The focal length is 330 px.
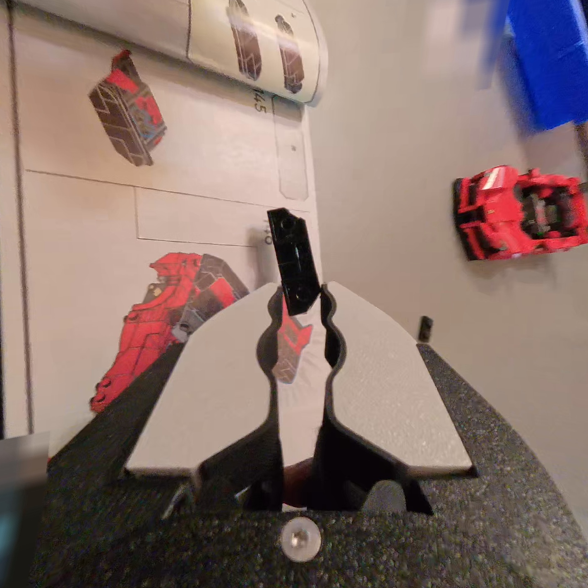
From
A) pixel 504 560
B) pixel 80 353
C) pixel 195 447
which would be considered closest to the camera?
pixel 504 560

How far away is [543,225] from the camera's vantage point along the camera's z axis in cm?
29.8

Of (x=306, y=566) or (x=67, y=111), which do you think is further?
(x=67, y=111)

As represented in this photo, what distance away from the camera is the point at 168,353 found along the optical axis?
91 millimetres

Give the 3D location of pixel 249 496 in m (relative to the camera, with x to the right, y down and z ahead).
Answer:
(-0.018, 0.084, 0.134)

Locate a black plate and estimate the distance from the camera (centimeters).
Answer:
(293, 261), 14.7 centimeters

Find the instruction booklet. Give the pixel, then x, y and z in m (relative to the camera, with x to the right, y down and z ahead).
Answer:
(150, 178), at (-0.056, -0.045, 0.137)

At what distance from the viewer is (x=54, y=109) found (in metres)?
0.123

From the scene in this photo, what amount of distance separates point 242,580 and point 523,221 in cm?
30.6

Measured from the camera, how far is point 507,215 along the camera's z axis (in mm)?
243

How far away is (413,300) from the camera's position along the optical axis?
0.212 meters

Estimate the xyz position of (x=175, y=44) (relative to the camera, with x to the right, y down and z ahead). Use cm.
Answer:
(-4.6, -9.7, 13.8)

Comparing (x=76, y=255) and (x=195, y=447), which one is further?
(x=76, y=255)

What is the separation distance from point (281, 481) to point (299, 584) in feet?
0.358

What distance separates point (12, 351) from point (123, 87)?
104 mm

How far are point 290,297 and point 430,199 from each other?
0.495 feet

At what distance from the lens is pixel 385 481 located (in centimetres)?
5.9

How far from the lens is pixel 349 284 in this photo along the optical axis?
0.186 m

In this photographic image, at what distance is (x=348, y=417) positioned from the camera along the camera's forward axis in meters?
0.071
